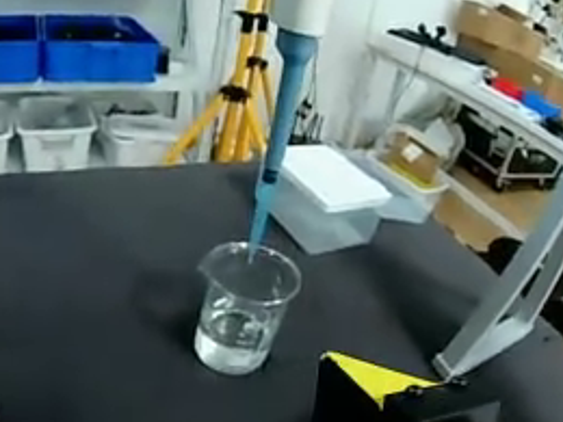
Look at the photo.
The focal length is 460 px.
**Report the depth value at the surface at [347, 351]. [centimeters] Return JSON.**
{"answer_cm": 38}

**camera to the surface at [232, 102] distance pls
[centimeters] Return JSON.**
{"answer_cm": 169}

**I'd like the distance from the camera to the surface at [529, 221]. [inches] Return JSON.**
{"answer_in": 112}

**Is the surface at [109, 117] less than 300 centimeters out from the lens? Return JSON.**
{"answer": true}

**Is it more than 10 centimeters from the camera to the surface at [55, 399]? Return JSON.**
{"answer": true}

